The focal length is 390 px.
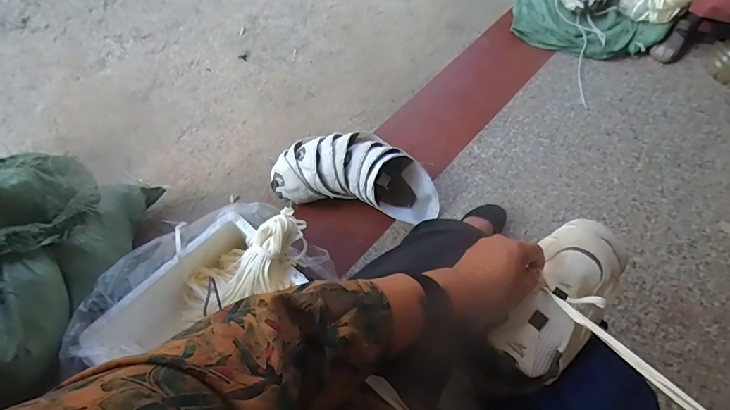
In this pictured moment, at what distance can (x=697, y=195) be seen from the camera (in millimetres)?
1045

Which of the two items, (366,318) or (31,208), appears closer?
(366,318)

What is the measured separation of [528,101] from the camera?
1176 mm

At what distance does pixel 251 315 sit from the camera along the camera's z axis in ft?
0.96

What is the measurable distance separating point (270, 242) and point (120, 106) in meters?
0.89

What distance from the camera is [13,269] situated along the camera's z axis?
0.64 m

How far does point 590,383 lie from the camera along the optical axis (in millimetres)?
413

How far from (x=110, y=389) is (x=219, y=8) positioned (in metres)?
1.59

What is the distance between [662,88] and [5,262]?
168.1 cm

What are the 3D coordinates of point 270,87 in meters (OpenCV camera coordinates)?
(-0.297, -0.371, 1.247)

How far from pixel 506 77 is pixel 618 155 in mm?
386

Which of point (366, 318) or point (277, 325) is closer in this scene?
point (277, 325)

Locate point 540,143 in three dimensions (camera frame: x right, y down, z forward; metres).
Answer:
(0.495, -0.174, 1.111)

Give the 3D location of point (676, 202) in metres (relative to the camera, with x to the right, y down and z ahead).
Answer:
(0.816, -0.006, 1.035)

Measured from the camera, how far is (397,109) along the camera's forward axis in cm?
115.5

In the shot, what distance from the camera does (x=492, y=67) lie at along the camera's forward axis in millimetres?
1224

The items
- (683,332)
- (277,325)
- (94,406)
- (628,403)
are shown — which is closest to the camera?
(94,406)

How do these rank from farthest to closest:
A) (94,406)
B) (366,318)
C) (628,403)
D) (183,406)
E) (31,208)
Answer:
(31,208)
(628,403)
(366,318)
(183,406)
(94,406)

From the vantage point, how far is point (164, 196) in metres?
1.01

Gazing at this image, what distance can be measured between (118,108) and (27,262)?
75.6 centimetres

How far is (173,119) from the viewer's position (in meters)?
1.19

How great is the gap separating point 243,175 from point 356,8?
0.79 metres

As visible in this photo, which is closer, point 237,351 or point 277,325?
point 237,351
